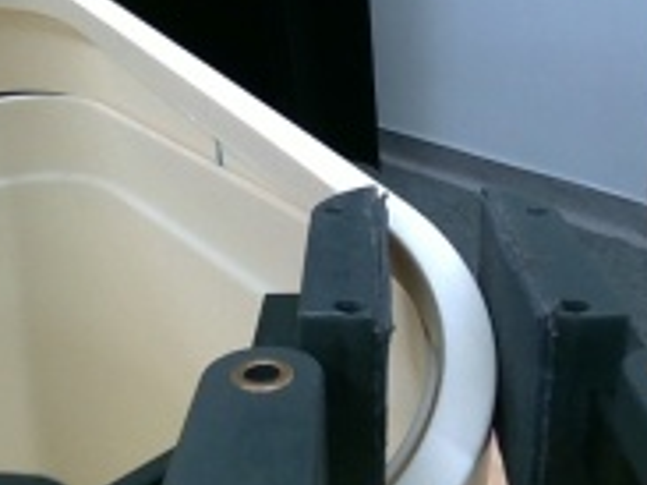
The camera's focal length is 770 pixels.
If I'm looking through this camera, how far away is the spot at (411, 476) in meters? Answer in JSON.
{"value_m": 0.08}
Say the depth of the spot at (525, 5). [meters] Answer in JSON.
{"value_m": 1.56}
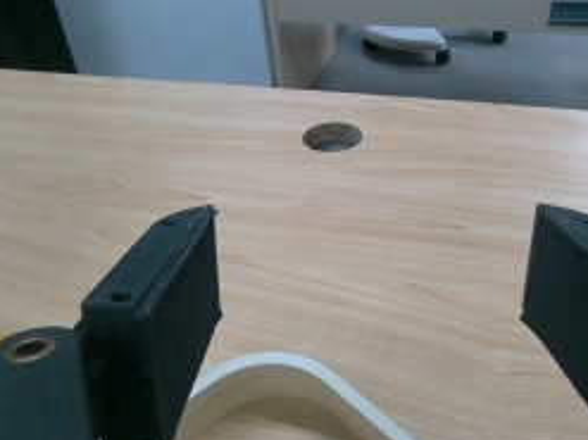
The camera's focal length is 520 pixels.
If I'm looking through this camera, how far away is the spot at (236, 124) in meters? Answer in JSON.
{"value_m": 0.46}
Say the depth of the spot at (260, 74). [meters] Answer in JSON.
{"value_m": 1.67}
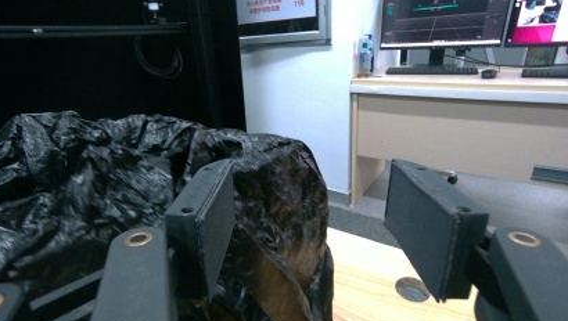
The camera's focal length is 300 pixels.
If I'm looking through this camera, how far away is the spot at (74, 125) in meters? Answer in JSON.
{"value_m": 0.22}
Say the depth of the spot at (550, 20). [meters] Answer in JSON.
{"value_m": 1.29}
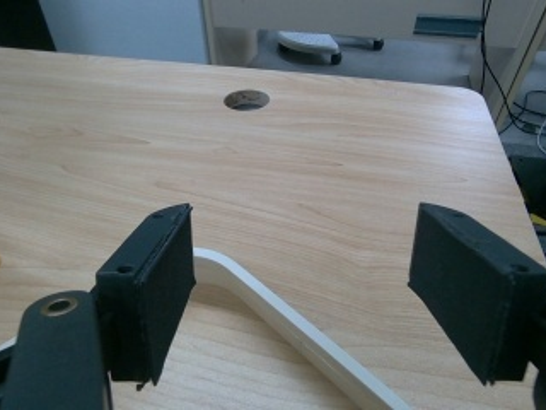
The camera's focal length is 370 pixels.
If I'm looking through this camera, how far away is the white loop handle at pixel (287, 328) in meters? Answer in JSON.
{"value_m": 0.18}
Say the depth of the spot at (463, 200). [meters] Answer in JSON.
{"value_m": 0.28}
